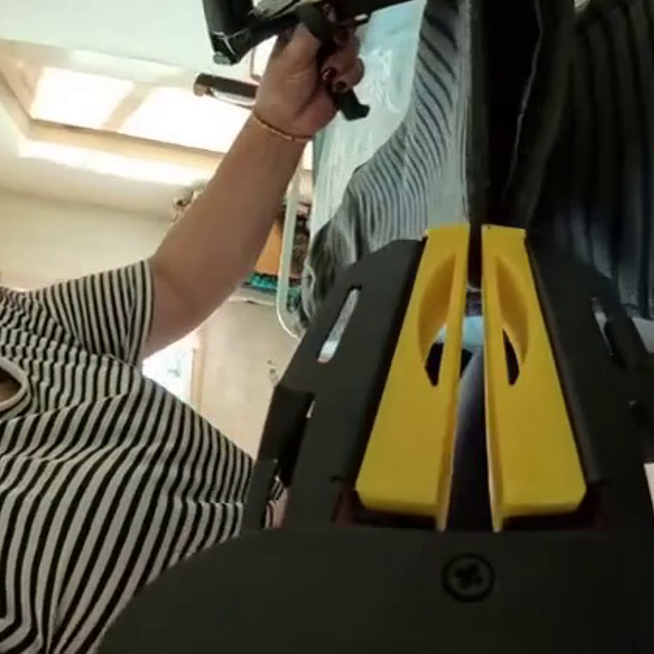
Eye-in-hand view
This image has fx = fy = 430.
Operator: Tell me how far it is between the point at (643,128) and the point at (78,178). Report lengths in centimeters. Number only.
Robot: 368.0
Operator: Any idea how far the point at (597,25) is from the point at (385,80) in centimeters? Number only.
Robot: 74.7
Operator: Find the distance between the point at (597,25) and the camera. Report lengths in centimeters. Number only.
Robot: 26.4
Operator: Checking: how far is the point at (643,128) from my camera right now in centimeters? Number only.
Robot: 23.1
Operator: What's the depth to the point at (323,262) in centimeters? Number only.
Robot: 106.3
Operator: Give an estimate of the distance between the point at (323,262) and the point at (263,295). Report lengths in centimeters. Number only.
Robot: 214.4
